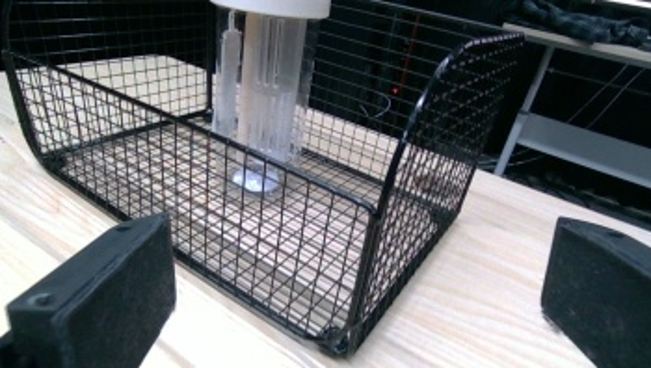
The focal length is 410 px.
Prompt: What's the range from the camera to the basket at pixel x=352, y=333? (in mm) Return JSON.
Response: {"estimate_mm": 209}

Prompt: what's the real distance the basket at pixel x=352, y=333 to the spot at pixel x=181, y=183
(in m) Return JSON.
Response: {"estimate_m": 0.222}

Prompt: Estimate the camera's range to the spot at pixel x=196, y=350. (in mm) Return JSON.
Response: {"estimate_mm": 217}

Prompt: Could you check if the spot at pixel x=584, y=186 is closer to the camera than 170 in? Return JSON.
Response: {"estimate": true}

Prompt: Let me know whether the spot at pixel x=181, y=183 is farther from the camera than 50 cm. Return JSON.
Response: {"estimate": false}

